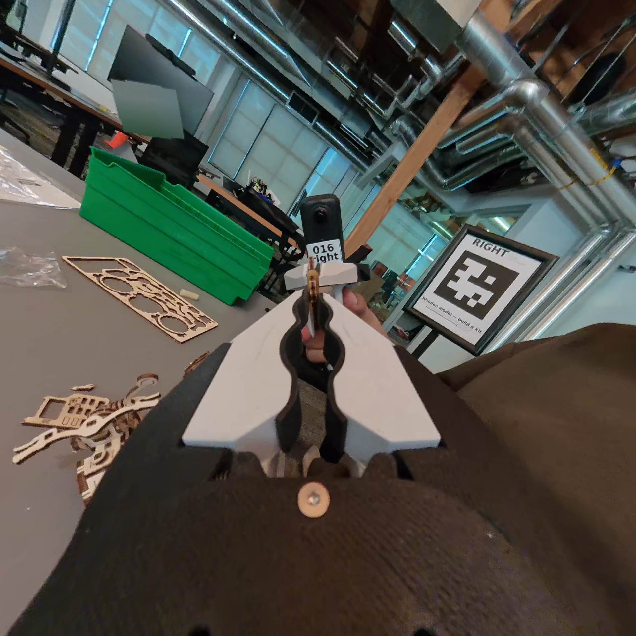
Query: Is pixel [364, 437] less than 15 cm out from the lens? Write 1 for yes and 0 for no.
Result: 1
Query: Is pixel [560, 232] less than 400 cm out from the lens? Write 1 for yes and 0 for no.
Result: 1
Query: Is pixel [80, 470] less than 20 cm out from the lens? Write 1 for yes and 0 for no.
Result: 1
